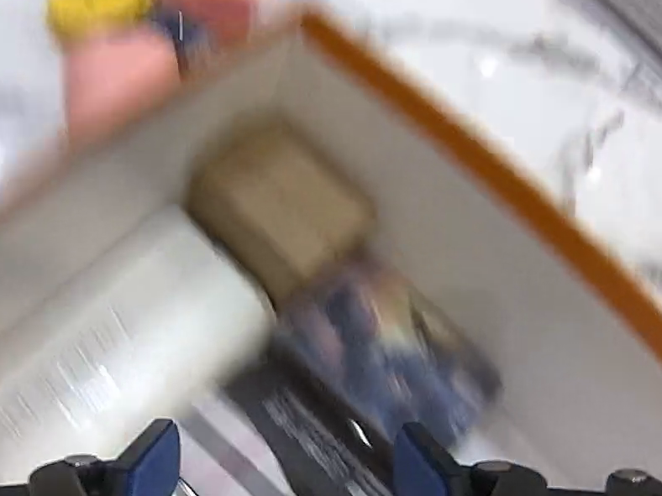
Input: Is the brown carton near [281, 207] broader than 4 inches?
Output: no
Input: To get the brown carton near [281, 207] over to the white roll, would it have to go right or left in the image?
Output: left
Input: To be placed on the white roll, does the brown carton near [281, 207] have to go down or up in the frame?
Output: down
